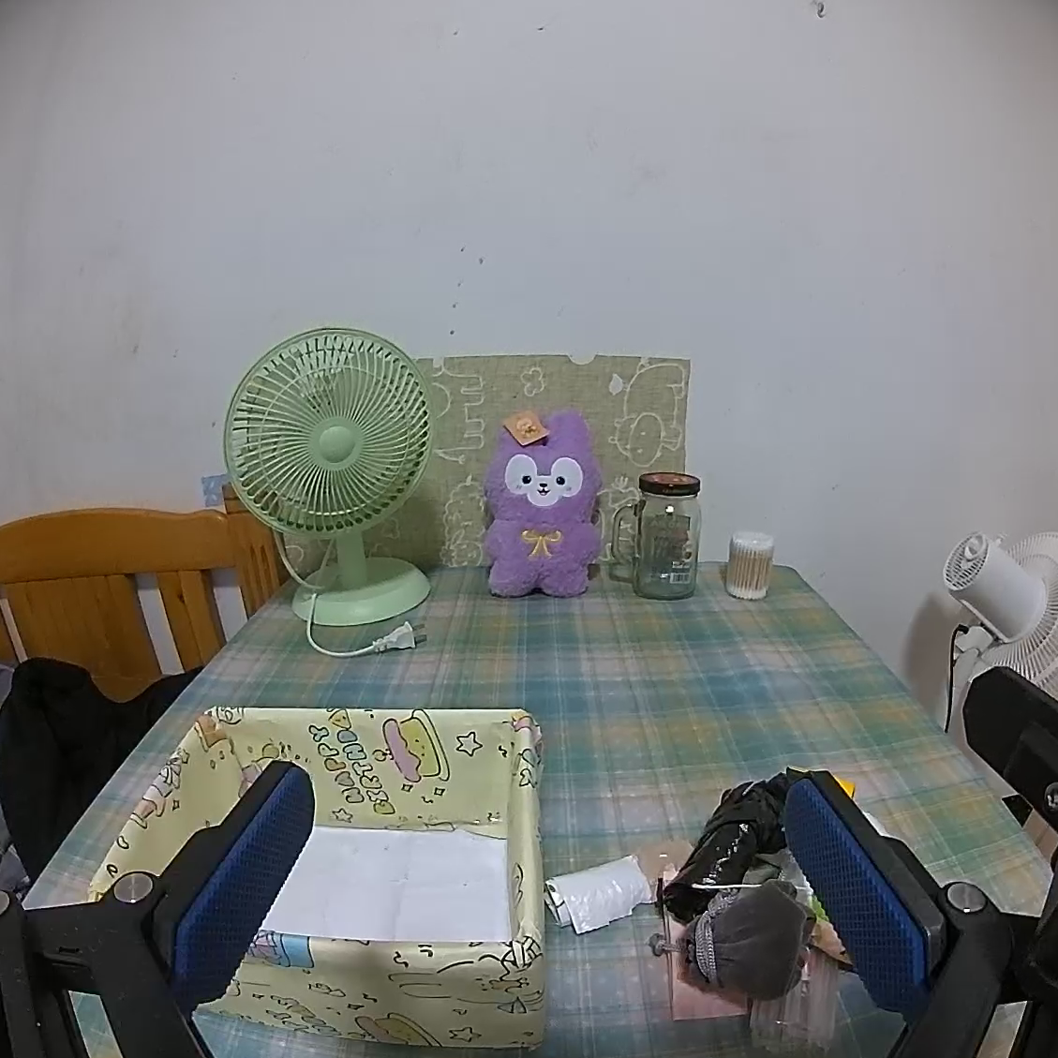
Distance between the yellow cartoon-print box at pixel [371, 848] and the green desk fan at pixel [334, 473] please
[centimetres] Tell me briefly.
Somewhere around 35.2cm.
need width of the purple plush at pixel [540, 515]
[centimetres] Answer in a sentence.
That'd be about 13.7cm.
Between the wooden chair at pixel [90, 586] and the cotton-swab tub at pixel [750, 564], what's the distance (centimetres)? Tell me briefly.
About 101.7cm apart.
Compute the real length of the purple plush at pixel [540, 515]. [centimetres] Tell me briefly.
Estimated 22.1cm.
